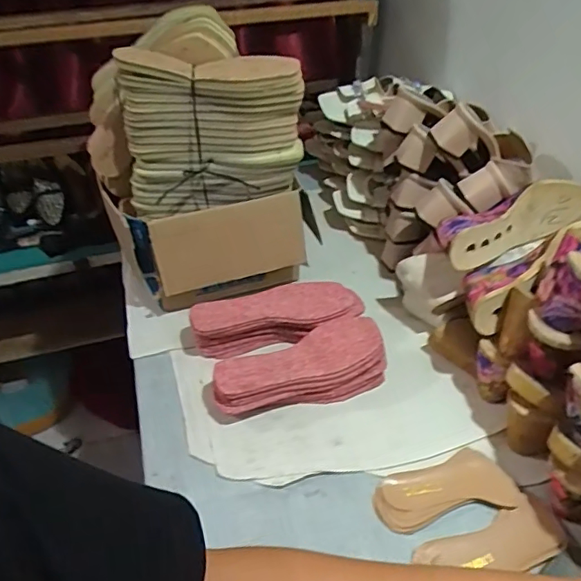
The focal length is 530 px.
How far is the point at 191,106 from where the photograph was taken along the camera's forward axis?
680 millimetres

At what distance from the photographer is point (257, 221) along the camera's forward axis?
827 mm

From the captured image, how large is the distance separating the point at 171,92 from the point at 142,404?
41.1cm

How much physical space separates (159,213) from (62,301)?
1.000 m

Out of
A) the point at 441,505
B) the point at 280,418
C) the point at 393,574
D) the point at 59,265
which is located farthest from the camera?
the point at 59,265

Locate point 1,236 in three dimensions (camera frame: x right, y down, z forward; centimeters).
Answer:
(-62.0, -11.7, 113.7)

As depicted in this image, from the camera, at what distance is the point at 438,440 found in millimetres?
685

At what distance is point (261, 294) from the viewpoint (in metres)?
0.809

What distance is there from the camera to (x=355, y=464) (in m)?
0.662

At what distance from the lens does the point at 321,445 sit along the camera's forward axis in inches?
26.91

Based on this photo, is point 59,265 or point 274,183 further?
point 59,265

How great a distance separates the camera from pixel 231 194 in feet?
2.544

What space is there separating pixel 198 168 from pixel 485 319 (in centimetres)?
43.7

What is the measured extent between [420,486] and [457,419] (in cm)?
12.3

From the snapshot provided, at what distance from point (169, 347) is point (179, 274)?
0.196m

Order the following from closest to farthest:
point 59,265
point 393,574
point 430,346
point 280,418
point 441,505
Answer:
1. point 393,574
2. point 441,505
3. point 280,418
4. point 430,346
5. point 59,265

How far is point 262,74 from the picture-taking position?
0.689 metres

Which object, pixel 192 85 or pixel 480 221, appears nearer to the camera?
pixel 192 85

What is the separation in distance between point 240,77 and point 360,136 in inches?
13.45

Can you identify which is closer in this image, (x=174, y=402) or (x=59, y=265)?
(x=174, y=402)

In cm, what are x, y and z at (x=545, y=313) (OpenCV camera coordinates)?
(28.3, 2.6, 58.7)

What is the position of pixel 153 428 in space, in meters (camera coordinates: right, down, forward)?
(-0.180, 0.182, 0.698)

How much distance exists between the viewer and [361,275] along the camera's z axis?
3.186 feet
